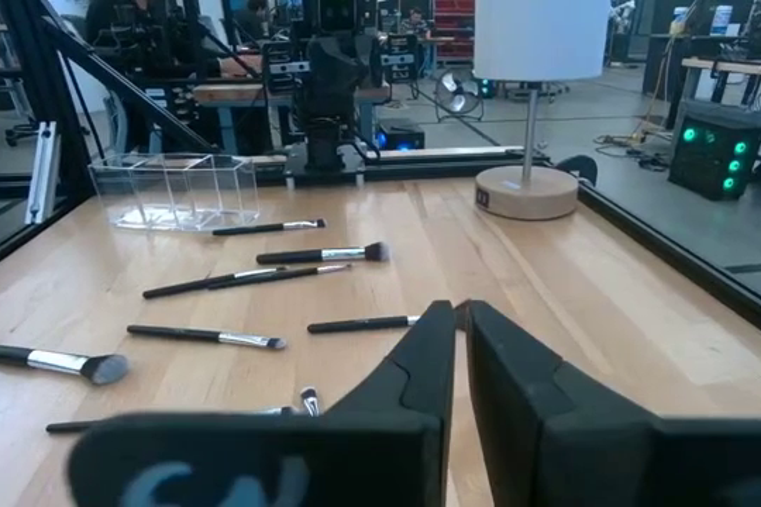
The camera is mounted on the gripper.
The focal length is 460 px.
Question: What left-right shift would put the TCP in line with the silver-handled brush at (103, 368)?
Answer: left 231 mm

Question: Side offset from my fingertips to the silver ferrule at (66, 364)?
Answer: left 260 mm

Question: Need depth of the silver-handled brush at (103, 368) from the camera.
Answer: 324 mm

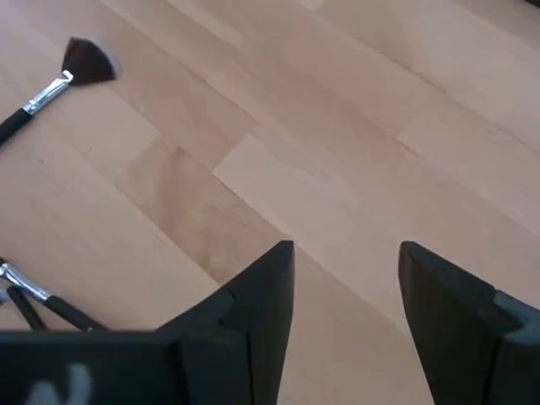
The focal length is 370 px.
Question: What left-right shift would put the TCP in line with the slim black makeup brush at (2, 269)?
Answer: left 205 mm

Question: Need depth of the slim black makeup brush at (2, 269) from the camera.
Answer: 227 mm

